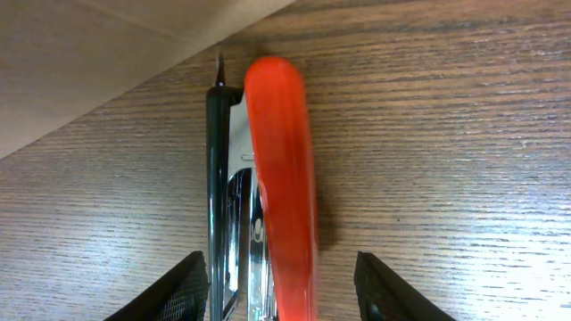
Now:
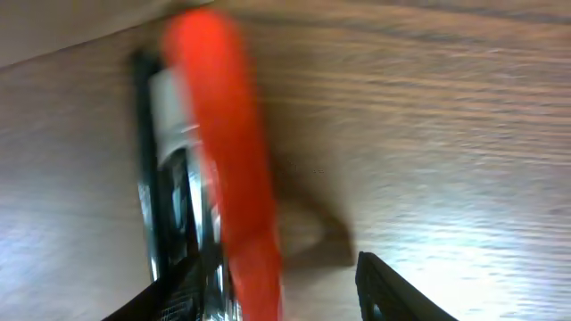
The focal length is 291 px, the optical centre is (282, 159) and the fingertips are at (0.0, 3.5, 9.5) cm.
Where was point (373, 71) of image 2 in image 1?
[394, 70]
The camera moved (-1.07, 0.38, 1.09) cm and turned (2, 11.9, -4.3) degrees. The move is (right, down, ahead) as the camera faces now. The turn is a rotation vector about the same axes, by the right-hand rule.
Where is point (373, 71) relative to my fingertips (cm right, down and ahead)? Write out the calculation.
Same point in image 1: (394, 70)
Lens distortion: small
With the camera's turn undone = (394, 70) rotated by (-2, -11.9, 4.3) degrees = (334, 92)
Disparity in x = 334 - 373 = -39 px
Pixels from centre = 334 - 282 = 52 px
Depth = (focal length * move right - pixels from centre * move ahead) / disparity = (291 * (-1.07) - 52 * 1.09) / (-39) = (-311.37 - 56.68) / (-39) = -368.05 / (-39) = 9.4 cm
Right of the camera = (x - centre x) * depth / focal length = (373 - 282) * 9.4 / 291 = 2.9 cm
Down from the camera = (y - centre y) * depth / focal length = (71 - 159) * 9.4 / 291 = -2.8 cm
From the fingertips = (right, down, depth) - fingertips = (2.9, -2.8, 9.4) - (0.0, 3.5, 9.5) = (2.9, -6.3, -0.1) cm
Between the fingers? no
